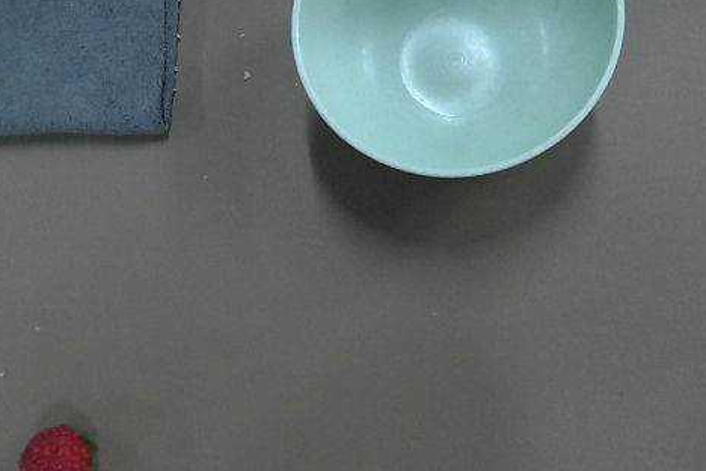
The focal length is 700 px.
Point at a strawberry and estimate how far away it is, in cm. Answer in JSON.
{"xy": [56, 459], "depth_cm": 31.3}
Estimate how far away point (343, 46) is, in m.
0.32
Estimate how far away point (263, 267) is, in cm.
33.9
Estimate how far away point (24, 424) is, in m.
0.34
